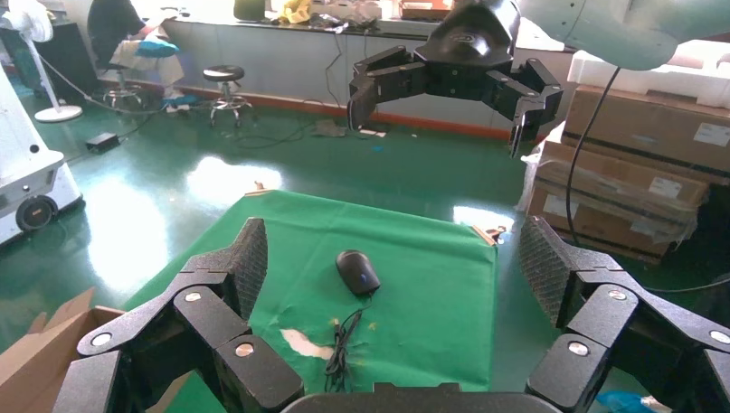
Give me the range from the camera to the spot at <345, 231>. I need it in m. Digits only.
0.822
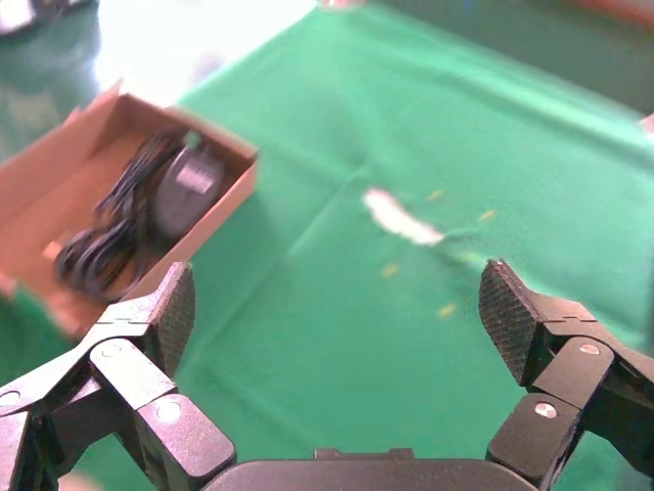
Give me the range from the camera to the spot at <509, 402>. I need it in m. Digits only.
0.399
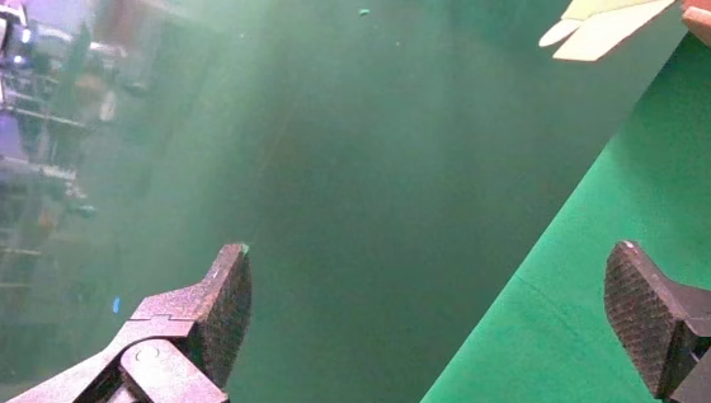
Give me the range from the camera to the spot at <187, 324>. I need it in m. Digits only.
0.118
